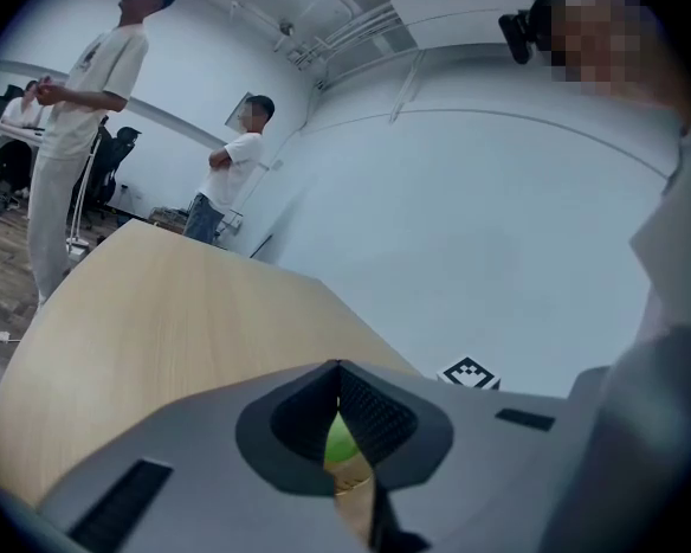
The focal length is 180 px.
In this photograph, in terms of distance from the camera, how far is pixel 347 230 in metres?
1.104

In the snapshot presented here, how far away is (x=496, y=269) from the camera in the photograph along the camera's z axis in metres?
0.583

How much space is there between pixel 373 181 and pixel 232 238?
240.2 cm

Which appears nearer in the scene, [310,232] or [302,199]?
[310,232]

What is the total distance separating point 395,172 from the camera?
3.185ft

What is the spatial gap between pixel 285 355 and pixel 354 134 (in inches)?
68.02

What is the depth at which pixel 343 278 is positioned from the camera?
1.029m

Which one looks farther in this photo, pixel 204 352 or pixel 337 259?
pixel 337 259

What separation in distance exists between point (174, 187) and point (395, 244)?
8.977ft

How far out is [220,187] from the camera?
38.49 inches

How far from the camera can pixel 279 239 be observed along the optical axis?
1.608 meters

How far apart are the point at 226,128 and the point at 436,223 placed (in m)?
2.693

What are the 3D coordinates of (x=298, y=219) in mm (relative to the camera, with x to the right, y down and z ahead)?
(-406, -499, 1484)

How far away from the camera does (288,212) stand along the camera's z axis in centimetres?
163.6

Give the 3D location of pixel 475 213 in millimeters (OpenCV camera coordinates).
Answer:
(567, -268, 667)

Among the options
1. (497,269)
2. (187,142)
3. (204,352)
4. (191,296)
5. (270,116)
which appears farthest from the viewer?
(187,142)

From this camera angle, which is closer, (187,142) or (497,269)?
(497,269)

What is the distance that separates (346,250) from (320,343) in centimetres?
66.9

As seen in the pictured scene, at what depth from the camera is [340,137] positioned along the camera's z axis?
4.725ft

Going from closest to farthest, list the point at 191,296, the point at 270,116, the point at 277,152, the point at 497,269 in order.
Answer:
the point at 191,296 < the point at 497,269 < the point at 270,116 < the point at 277,152

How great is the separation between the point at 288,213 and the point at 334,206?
630 millimetres

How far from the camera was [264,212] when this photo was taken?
6.663ft

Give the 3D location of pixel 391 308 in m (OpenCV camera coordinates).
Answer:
(0.212, 0.149, 0.817)
